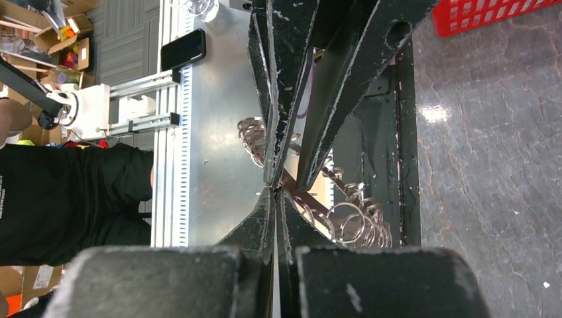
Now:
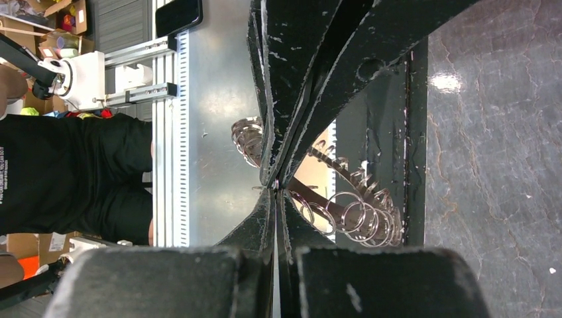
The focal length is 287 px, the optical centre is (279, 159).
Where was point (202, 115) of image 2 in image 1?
[203, 143]
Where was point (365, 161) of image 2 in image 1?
[362, 183]
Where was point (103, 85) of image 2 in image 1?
[107, 116]
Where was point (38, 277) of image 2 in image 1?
[26, 311]
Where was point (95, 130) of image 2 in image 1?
[95, 159]
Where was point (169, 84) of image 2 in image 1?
[172, 114]
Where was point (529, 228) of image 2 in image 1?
[520, 244]
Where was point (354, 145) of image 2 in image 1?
[350, 168]
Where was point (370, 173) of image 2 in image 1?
[368, 195]
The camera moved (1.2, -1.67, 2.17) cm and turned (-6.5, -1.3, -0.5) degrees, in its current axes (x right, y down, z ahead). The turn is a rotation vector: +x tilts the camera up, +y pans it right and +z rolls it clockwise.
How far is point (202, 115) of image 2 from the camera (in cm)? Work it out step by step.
Match in image 1: (203, 143)
Lens distortion: small
Without the rotation = (203, 143) rotated by (6.5, 1.3, 0.5) degrees = (209, 110)
Shift in x = 209 - 202 = 7 px, too small to triangulate
Depth by eye: about 64.6 cm
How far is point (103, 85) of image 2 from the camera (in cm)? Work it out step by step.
Match in image 1: (107, 116)
Lens distortion: small
Without the rotation = (107, 116) rotated by (6.5, 1.3, 0.5) degrees = (112, 81)
Shift in x = 112 - 103 = 9 px, too small to triangulate
Depth by eye: about 77.1 cm
